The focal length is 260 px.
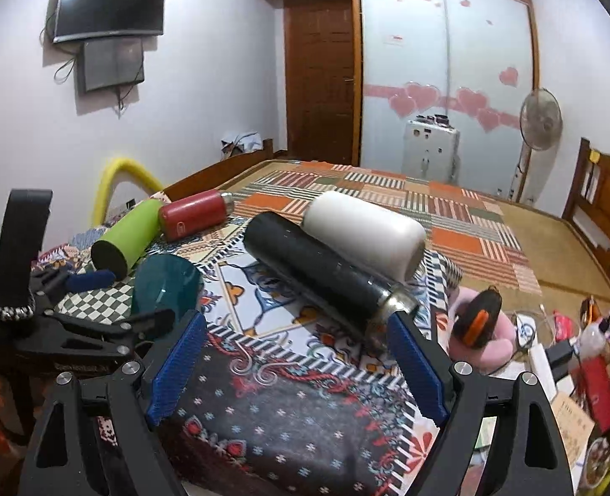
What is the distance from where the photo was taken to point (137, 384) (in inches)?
2.37

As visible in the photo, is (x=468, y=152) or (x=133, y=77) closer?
(x=133, y=77)

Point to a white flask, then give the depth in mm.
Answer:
(366, 234), 259 mm

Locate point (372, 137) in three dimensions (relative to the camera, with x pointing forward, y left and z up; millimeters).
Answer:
(1992, -569, 918)

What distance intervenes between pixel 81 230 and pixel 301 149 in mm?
2467

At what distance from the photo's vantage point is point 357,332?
0.21 meters

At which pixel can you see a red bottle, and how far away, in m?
[195,219], 0.383 m

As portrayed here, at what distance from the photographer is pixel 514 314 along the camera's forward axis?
0.46 meters

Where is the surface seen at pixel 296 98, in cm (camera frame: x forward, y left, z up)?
(257.6, 8.6, 167.6)

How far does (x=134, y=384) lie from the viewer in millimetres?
59

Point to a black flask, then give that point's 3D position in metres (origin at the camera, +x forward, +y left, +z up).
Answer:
(315,276), at (0.233, -0.010, -0.025)

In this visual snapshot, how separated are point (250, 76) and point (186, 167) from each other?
3.858 ft

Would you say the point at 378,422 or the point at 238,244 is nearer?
the point at 378,422

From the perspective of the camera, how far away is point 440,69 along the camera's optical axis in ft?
4.79

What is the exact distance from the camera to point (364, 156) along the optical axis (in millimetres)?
2106

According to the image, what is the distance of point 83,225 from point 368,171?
1531 mm

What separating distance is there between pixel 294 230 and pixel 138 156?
56.90 inches

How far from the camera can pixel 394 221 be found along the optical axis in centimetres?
25.6

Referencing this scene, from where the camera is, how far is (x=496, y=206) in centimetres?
101.2

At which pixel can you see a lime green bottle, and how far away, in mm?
(128, 238), 298 mm

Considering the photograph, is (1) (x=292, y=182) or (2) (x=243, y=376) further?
(1) (x=292, y=182)
